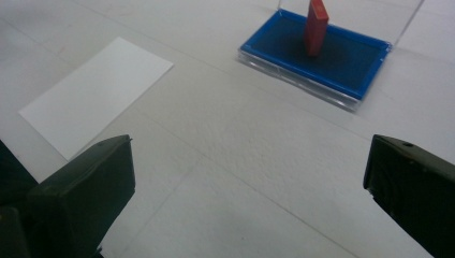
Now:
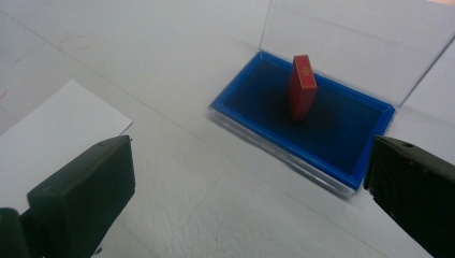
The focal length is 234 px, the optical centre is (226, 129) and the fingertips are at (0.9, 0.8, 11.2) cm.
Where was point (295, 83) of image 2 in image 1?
[311, 18]
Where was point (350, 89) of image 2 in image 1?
[353, 33]
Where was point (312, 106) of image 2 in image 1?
[324, 46]
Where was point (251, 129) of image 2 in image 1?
[275, 63]
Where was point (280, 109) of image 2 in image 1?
[298, 48]
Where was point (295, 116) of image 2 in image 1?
[310, 52]
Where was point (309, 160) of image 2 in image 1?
[323, 81]
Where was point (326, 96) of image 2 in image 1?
[334, 39]
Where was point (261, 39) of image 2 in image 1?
[279, 1]
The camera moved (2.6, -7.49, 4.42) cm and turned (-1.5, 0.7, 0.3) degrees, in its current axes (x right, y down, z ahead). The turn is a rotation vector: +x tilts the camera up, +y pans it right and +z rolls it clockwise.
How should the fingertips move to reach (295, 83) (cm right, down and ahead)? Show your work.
Match in image 1: (311, 18)
Lens distortion: small
Corrected for the turn = (311, 18) rotated by (1.5, -0.7, -0.3) degrees = (308, 10)
Parallax in y = 10 - 83 = -73 px
Pixels from centre = 10 - 129 = -119 px
Depth = (focal length * move down - pixels from centre * move ahead) / parallax = (234 * (-7.49) - (-119) * 4.42) / (-73) = (-1752.66 - (-525.98)) / (-73) = -1226.68 / (-73) = 16.8 cm
Right of the camera = (x - centre x) * depth / focal length = (295 - 226) * 16.8 / 234 = 5.0 cm
Down from the camera = (y - centre y) * depth / focal length = (83 - 129) * 16.8 / 234 = -3.3 cm
From the fingertips = (right, down, depth) - fingertips = (5.0, -3.3, 16.8) - (0.9, 0.8, 11.2) = (4.1, -4.1, 5.6) cm
Between the fingers? no
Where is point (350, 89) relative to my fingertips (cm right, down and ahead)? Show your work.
Match in image 1: (353, 33)
Lens distortion: small
Corrected for the turn = (353, 33) rotated by (1.5, -0.7, -0.3) degrees = (350, 26)
Parallax in y = 26 - 89 = -63 px
Pixels from centre = 26 - 129 = -103 px
Depth = (focal length * move down - pixels from centre * move ahead) / parallax = (234 * (-7.49) - (-103) * 4.42) / (-63) = (-1752.66 - (-455.26)) / (-63) = -1297.4 / (-63) = 20.6 cm
Right of the camera = (x - centre x) * depth / focal length = (350 - 226) * 20.6 / 234 = 10.9 cm
Down from the camera = (y - centre y) * depth / focal length = (89 - 129) * 20.6 / 234 = -3.5 cm
From the fingertips = (right, down, depth) - fingertips = (10.9, -3.5, 20.6) - (0.9, 0.8, 11.2) = (10.0, -4.3, 9.4) cm
Between the fingers? no
